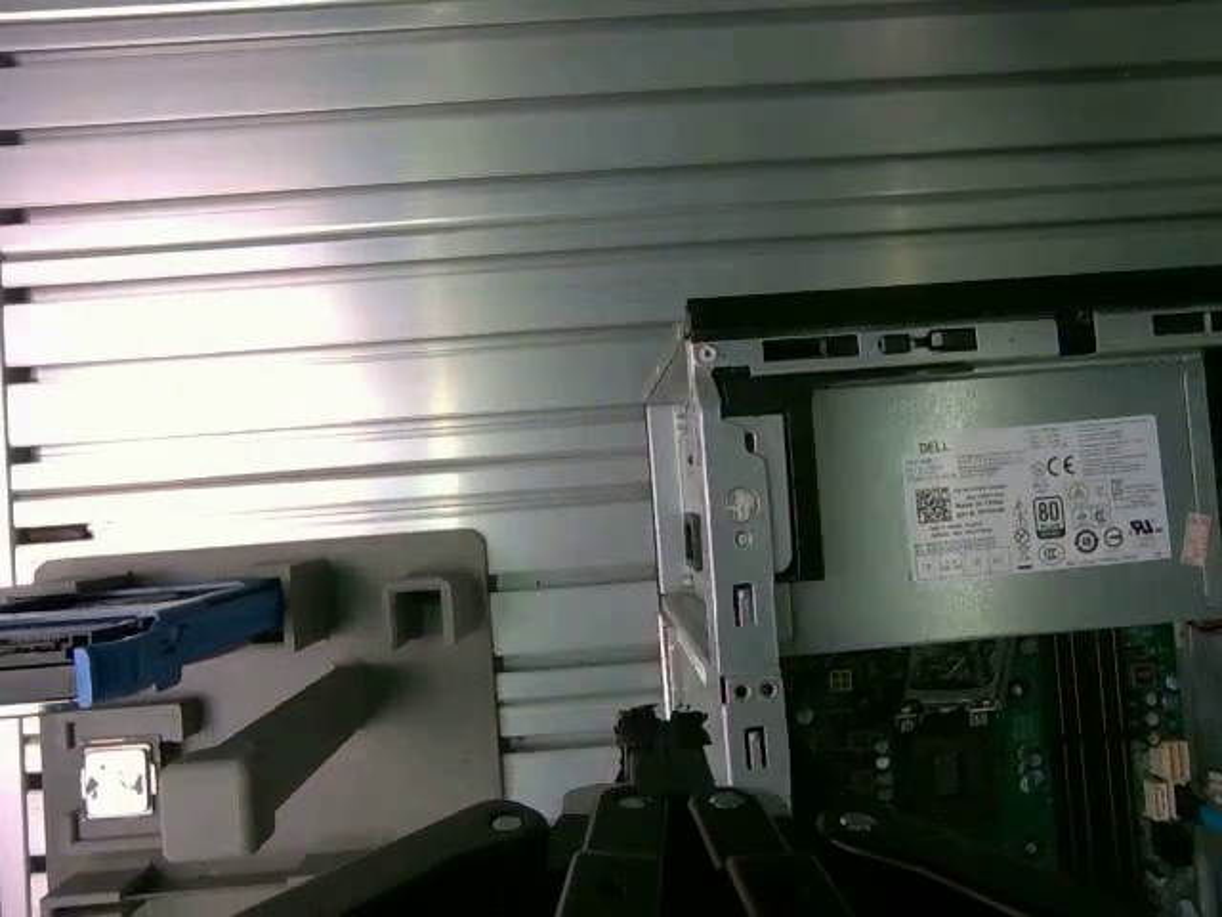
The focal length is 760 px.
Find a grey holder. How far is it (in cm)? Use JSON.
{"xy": [363, 765], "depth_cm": 36.1}
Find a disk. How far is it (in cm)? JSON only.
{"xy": [165, 639], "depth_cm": 23.8}
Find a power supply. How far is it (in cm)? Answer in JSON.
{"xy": [991, 516], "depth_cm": 21.9}
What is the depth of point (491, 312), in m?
0.377
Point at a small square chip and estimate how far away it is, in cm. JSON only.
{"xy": [119, 780], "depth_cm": 34.6}
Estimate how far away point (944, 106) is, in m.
0.386
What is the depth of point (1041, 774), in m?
0.354
